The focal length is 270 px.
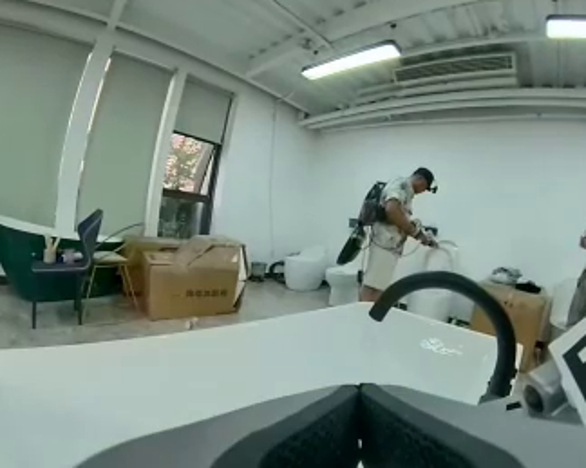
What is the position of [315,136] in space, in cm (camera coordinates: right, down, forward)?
(33.5, -162.0, 443.4)

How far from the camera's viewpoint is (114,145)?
2.81 metres

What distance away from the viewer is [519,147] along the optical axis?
7.253ft

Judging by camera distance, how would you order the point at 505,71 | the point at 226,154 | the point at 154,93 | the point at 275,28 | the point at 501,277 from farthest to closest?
the point at 226,154 → the point at 154,93 → the point at 275,28 → the point at 501,277 → the point at 505,71

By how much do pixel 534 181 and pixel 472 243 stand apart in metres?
0.94

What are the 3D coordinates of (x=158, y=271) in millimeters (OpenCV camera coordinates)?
(-1039, 274, 2061)

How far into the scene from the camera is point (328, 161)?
4158 mm

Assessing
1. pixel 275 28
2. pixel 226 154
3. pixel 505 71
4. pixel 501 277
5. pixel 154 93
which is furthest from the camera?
pixel 226 154

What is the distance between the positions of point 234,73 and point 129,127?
4.485 feet

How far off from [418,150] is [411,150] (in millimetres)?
101

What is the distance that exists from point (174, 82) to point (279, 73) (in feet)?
4.22

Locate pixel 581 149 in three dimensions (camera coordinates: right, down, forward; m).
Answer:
(2.778, -0.958, 1.731)

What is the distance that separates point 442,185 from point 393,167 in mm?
722

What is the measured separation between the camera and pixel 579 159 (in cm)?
174.6

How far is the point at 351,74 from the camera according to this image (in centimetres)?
308.4

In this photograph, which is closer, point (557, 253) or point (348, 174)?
point (557, 253)

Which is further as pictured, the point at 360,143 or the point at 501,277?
the point at 360,143

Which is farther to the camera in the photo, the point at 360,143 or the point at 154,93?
the point at 360,143

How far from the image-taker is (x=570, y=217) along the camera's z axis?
1802 millimetres

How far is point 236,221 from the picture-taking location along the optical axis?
381.9 cm

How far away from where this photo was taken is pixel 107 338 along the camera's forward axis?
165.2 cm

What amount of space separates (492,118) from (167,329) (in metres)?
3.71

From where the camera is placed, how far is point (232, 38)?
2.79 m
